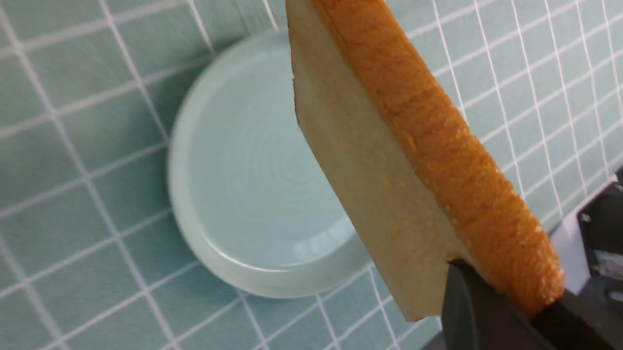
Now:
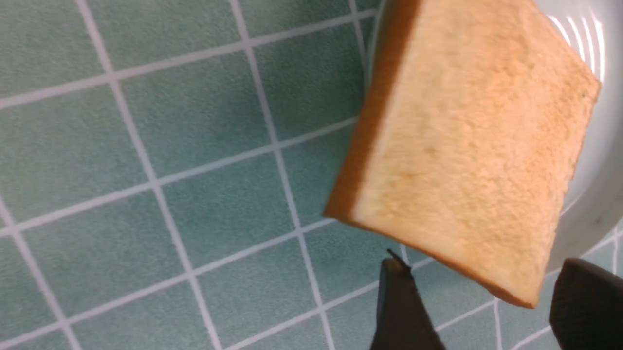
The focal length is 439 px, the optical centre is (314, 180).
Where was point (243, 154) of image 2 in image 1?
[99, 244]
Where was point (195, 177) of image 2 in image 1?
[68, 267]
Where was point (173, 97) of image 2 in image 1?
[40, 221]
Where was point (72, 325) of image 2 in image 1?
out of view
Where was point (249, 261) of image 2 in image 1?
[121, 313]
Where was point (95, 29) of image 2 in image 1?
out of view
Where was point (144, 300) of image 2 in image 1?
out of view
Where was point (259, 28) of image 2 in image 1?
[91, 165]
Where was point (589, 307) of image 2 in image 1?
on the gripper
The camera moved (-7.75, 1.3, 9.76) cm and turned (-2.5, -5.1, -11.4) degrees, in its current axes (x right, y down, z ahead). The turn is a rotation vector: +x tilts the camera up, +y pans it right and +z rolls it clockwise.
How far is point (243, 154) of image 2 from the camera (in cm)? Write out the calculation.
Match in image 1: (99, 244)
Lens distortion: small
With the camera's turn undone = (99, 244) rotated by (2.5, 5.1, 11.4) degrees = (140, 185)
Shift in x = 140 - 243 = -103 px
Pixels from centre = 140 - 314 = -174 px
Depth = (focal length × move right - pixels from centre × move ahead) / shift = (439 × (-7.75) - (-174) × 9.76) / (-103) = (-3402.25 - (-1698.24)) / (-103) = -1704.01 / (-103) = 16.5 cm
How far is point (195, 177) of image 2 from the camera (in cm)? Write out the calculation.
Match in image 1: (68, 267)
Lens distortion: small
With the camera's turn undone = (68, 267) rotated by (2.5, 5.1, 11.4) degrees = (108, 200)
Shift in x = 108 - 195 = -87 px
Pixels from centre = 108 - 314 = -206 px
Depth = (focal length × move right - pixels from centre × move ahead) / shift = (439 × (-7.75) - (-206) × 9.76) / (-87) = (-3402.25 - (-2010.56)) / (-87) = -1391.69 / (-87) = 16.0 cm
